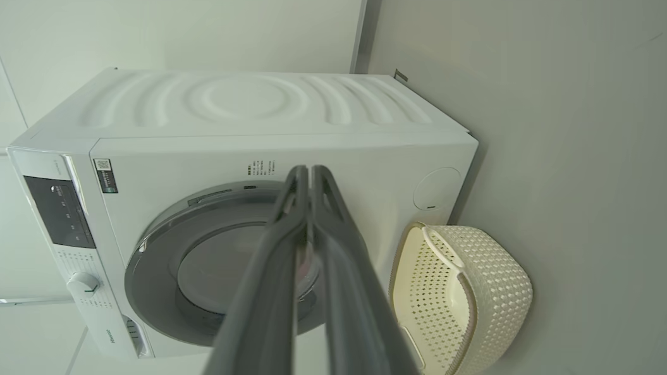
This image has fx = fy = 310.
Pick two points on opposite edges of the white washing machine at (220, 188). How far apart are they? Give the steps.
Real size ≈ 78.6 cm
Edge pixels: (50, 247), (443, 113)
Size in pixels = √((443 - 50)² + (247 - 113)²) = 415 px
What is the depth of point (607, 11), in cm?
38.8
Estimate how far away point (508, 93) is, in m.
0.552
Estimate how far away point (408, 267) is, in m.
0.646
